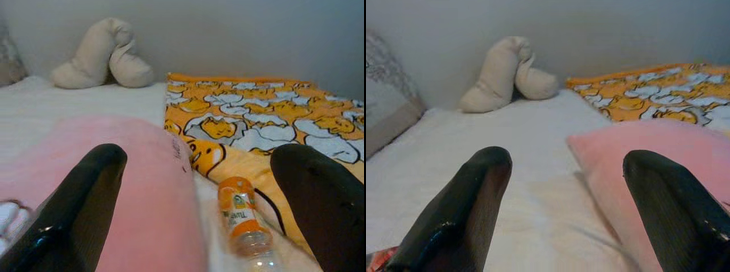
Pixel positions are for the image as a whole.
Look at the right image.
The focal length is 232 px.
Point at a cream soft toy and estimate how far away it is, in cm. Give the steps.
Pixel: (502, 73)
Opposite edges: (497, 42), (510, 102)
Apparent span = √((510 - 497)² + (102 - 42)²) = 61 px
True span ≈ 27.7 cm
Depth = focal length · true span / apparent span = 232 · 27.7 / 61 = 105.4 cm
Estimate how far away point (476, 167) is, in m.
0.079
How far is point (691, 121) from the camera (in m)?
0.623
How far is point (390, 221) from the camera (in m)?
0.440
